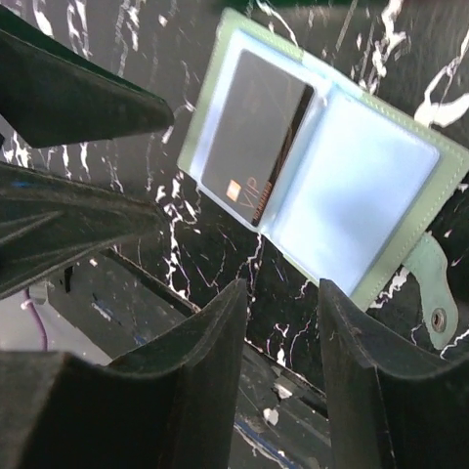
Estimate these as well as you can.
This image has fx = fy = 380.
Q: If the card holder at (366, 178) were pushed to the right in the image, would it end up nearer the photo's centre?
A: no
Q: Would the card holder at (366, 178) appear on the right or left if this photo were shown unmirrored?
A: right
